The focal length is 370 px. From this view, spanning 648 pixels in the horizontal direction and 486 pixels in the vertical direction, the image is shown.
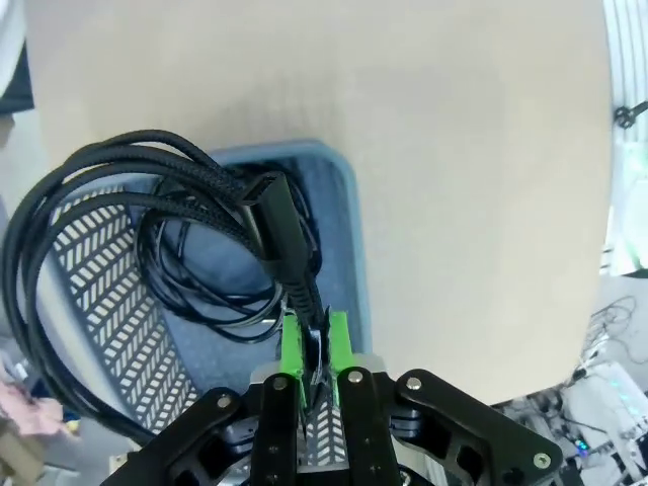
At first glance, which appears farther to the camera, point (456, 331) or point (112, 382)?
point (456, 331)

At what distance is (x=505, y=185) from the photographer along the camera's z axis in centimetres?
31.9

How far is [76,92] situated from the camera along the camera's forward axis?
0.28 metres

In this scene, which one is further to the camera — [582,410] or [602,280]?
[582,410]

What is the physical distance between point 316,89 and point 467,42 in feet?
0.46

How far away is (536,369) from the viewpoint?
41.7cm

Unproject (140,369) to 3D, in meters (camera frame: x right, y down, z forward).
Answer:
(-0.178, 0.116, 0.309)

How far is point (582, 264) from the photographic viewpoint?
13.93 inches

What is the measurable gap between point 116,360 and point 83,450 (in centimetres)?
273.9

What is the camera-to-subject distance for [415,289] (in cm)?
36.4

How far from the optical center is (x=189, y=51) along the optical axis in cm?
27.1

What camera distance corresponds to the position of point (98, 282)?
0.875 ft

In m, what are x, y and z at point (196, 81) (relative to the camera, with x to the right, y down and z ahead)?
(-0.111, -0.144, 0.282)

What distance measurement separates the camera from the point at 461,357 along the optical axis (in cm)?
40.3

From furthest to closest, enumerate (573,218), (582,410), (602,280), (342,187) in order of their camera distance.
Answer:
(582,410) → (602,280) → (573,218) → (342,187)

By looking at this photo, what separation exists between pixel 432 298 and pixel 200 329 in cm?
25.1

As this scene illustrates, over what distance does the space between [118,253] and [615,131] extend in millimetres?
671

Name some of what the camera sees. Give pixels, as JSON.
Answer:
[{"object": "coiled black cable", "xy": [122, 192]}]
